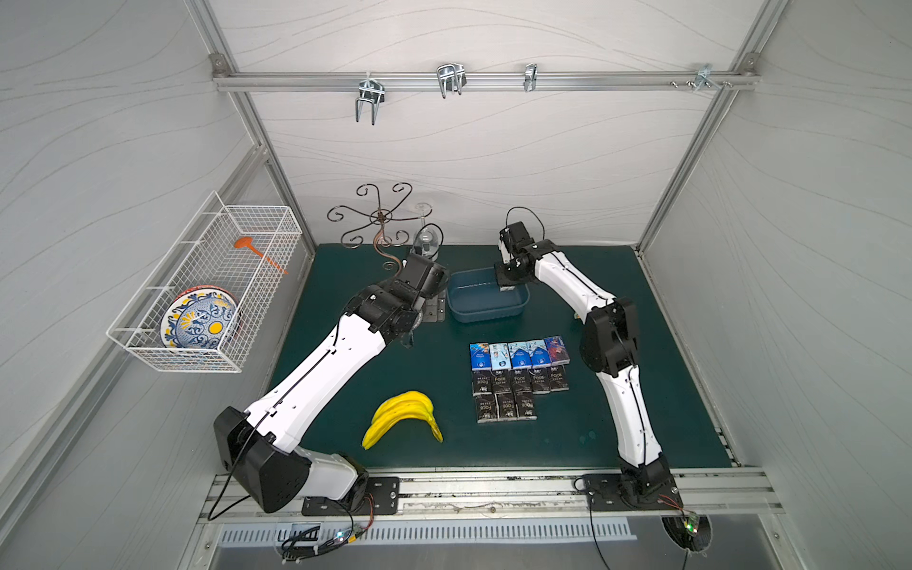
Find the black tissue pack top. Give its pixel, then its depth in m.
(558, 379), 0.905 m
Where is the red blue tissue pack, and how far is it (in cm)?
(555, 345), 95.9 cm
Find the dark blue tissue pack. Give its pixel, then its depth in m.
(479, 352), 0.944 m
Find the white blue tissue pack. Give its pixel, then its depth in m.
(501, 359), 0.932 m
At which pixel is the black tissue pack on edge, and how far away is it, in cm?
(486, 405), 85.6 cm
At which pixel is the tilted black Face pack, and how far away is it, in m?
(507, 403), 0.863 m
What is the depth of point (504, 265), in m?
0.939
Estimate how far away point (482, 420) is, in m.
0.843
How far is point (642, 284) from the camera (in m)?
1.148
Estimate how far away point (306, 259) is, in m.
1.240
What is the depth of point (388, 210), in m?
0.878
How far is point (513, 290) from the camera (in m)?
1.009
